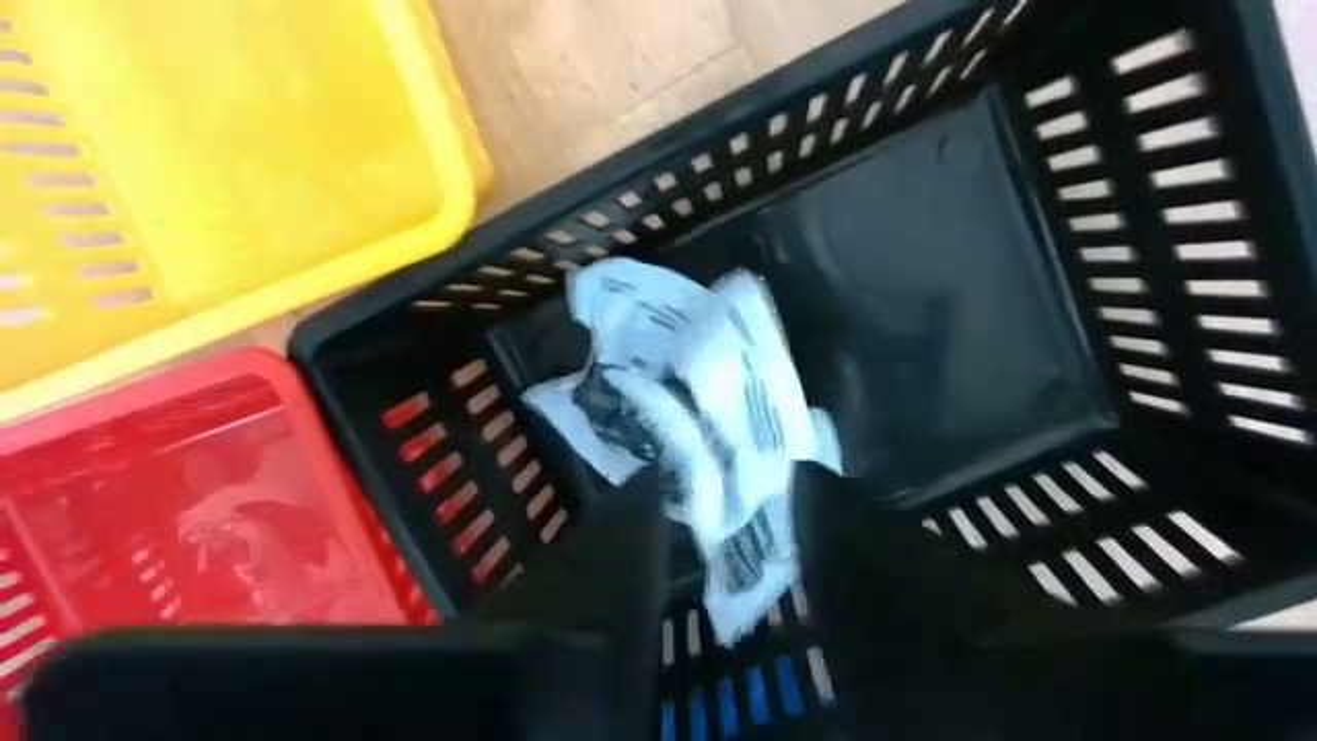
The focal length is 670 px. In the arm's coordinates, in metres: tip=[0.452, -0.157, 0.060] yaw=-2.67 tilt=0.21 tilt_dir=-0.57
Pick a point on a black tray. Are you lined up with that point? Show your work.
Black tray: pixel (1071, 309)
Going straight down, the gripper lands at: (729, 438)
Error right in the image ≈ 0.075 m
Error up in the image ≈ 0.027 m
Image right, in the arm's axes = (cos(yaw), sin(yaw)) = (cos(-2.67), sin(-2.67)) = (-0.891, -0.454)
Image up, in the arm's axes = (-sin(yaw), cos(yaw)) = (0.454, -0.891)
Move = error right × image right + error up × image up = 0.075 × (-0.891, -0.454) + 0.027 × (0.454, -0.891) = (-0.055, -0.058) m
Goal = tip + move = (0.452, -0.157) + (-0.055, -0.058) = (0.397, -0.215) m
Distance to move = √((-0.055)² + (-0.058)²) = 0.080 m
Lined up (within 0.02 m)? 0.080 ≥ 0.02, so no
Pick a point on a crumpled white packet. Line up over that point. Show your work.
Crumpled white packet: pixel (690, 402)
Going straight down, the gripper lands at: (729, 438)
Error right in the image ≈ -0.008 m
Error up in the image ≈ 0.007 m
Image right, in the arm's axes = (cos(yaw), sin(yaw)) = (cos(-2.67), sin(-2.67)) = (-0.891, -0.454)
Image up, in the arm's axes = (-sin(yaw), cos(yaw)) = (0.454, -0.891)
Move = error right × image right + error up × image up = -0.008 × (-0.891, -0.454) + 0.007 × (0.454, -0.891) = (0.010, -0.003) m
Goal = tip + move = (0.452, -0.157) + (0.010, -0.003) = (0.462, -0.160) m
Distance to move = √(0.010² + (-0.003)²) = 0.010 m
Lined up before moving (within 0.02 m)? 0.010 < 0.02, so yes
